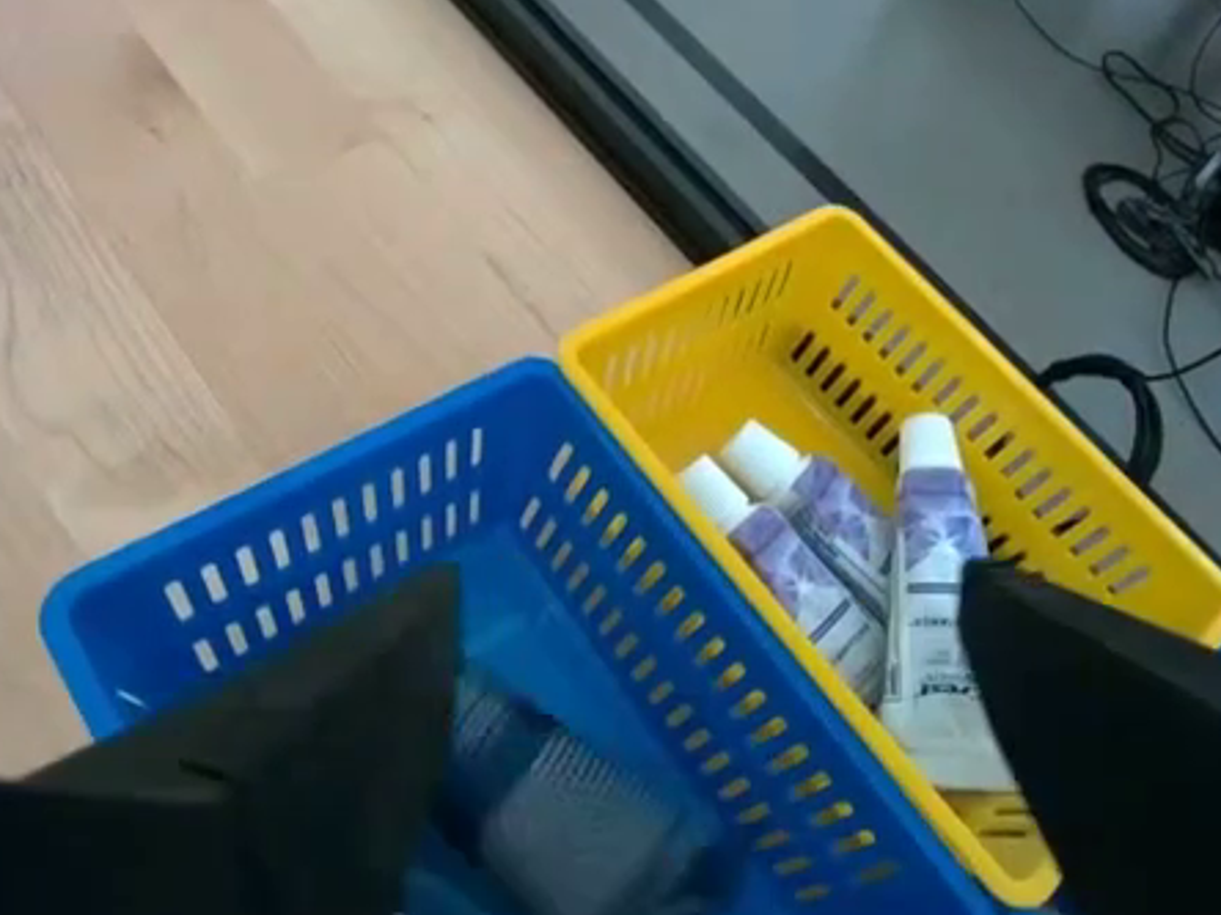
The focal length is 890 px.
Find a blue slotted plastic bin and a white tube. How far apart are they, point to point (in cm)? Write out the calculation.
Blue slotted plastic bin: pixel (493, 484), depth ≈ 22.0 cm
White tube: pixel (933, 713), depth ≈ 20.9 cm
Offset in the image plane ≈ 11.8 cm
Depth offset = 22.0 − 20.9 = 1.1 cm
Total distance = √(offset in the image plane² + depth offset²) = √(11.8² + 1.1²) = 11.9 cm
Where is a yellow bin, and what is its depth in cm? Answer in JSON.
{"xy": [804, 339], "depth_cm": 28.3}
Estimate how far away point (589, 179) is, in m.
0.32
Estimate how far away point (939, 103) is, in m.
1.91
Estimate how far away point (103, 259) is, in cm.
25.0
